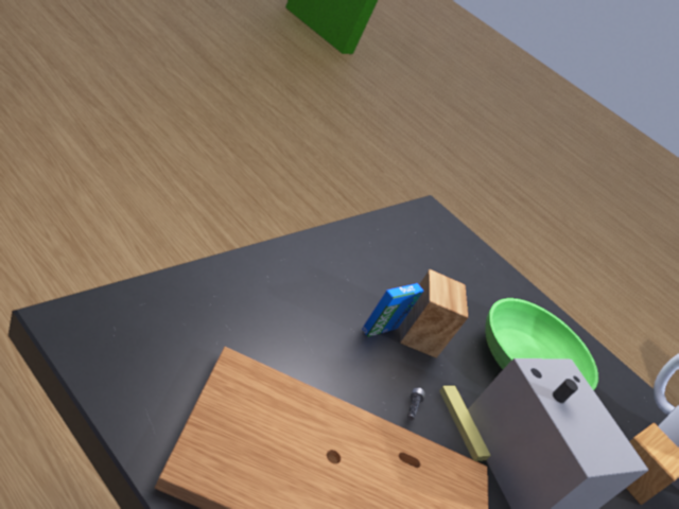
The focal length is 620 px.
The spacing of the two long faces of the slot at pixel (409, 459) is 0.008 m.
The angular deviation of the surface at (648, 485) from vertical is 0°.
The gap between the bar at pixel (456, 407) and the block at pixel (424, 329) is 0.035 m.
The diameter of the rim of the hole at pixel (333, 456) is 0.011 m.
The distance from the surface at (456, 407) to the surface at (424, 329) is 0.072 m.
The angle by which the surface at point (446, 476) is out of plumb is 90°.
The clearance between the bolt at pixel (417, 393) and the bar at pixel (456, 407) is 0.025 m.
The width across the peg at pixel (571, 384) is 0.011 m.
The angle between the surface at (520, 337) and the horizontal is 1°.
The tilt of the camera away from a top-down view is 56°.
